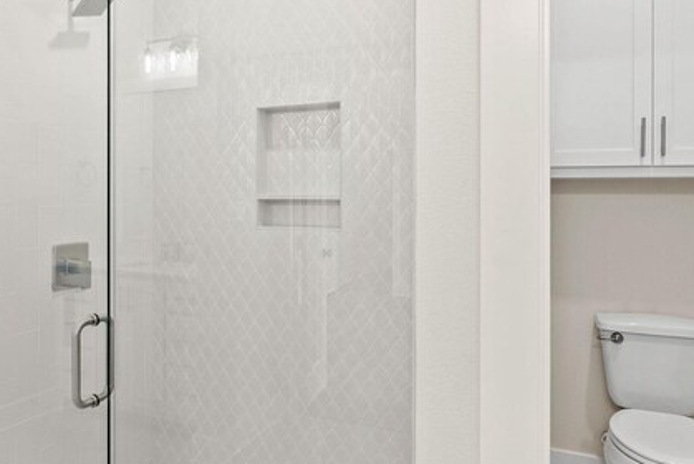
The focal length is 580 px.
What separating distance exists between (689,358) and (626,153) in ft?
2.87

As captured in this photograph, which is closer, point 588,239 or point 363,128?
point 363,128

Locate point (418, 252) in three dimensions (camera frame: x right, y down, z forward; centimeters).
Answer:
(13, 4, 112)

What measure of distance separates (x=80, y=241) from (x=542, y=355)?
1.10 metres

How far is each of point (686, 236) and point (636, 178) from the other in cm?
34

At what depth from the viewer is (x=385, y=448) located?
1203 mm

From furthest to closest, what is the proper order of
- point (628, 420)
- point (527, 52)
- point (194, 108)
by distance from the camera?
1. point (628, 420)
2. point (194, 108)
3. point (527, 52)

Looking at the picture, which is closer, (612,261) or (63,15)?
(63,15)

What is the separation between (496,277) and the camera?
3.48ft

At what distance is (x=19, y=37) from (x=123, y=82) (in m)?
0.37

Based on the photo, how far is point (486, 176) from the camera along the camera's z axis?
1.05 m

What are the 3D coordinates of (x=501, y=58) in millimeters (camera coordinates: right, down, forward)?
(267, -305, 1039)

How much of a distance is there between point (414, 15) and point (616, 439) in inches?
73.3

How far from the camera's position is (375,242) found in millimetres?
1204

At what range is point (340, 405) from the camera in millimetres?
1244

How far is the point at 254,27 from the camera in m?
1.27

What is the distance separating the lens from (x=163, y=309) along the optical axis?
1369 mm

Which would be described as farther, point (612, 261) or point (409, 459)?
point (612, 261)

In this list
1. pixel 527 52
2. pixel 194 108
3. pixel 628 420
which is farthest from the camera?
pixel 628 420

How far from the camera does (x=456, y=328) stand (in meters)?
1.09

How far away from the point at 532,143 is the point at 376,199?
317mm

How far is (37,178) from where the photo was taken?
1.45 meters

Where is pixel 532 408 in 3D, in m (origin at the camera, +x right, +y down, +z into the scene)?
(0.32, 0.31, 1.08)
